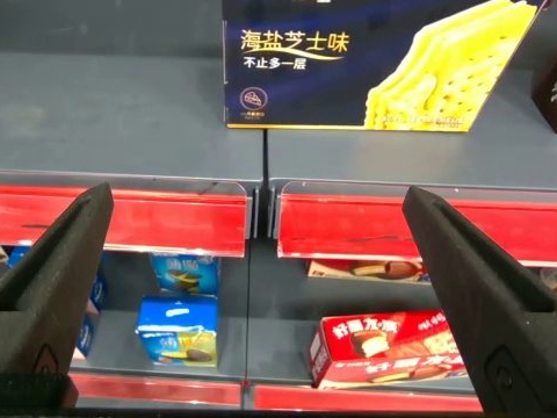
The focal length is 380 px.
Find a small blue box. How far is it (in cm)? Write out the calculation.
Position in the image: (178, 319)
Opposite edges: (136, 330), (216, 332)
Span in pixels = √((216 − 136)² + (332 − 330)²) = 80 px
Physical span ≈ 9.7 cm
Depth = focal length × physical span / span in pixels = 380 × 9.7 / 80 = 46.1 cm
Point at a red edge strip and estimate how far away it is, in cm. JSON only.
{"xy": [286, 398], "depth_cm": 54.0}
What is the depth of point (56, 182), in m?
0.24
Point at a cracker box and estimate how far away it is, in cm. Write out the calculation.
Position in the image: (353, 64)
Opposite edges: (225, 66), (505, 66)
Span in pixels = 505 − 225 = 280 px
Physical span ≈ 16.3 cm
Depth = focal length × physical span / span in pixels = 380 × 16.3 / 280 = 22.1 cm
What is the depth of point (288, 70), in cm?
22.6
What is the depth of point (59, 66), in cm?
30.7
